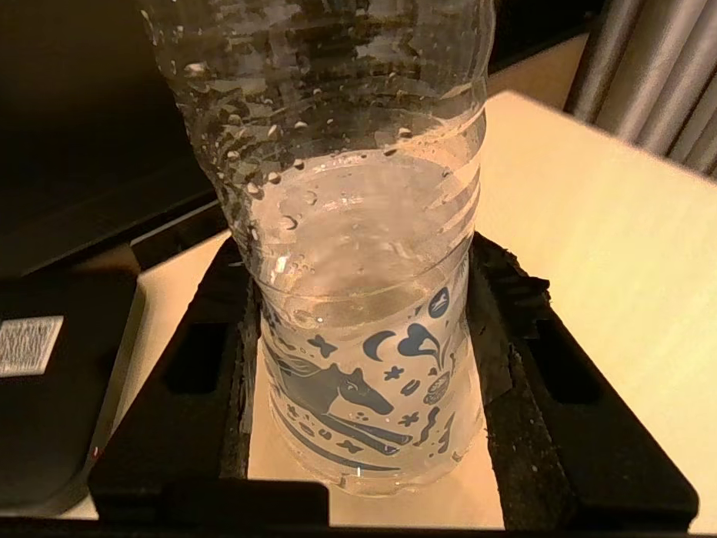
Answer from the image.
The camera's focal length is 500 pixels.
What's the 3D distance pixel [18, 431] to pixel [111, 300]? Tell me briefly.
The 3D distance between pixel [18, 431] and pixel [111, 300] comes to 5.7 centimeters.
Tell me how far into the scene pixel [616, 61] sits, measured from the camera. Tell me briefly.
The estimated depth of pixel [616, 61] from the camera is 63.4 centimeters.
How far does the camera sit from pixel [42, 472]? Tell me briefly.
Pixel [42, 472] lies at roughly 14.8 centimeters from the camera.
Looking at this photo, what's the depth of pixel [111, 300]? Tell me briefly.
The depth of pixel [111, 300] is 19.2 centimeters.
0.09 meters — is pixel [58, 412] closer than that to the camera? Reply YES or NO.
NO
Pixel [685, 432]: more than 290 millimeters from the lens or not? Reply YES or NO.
NO
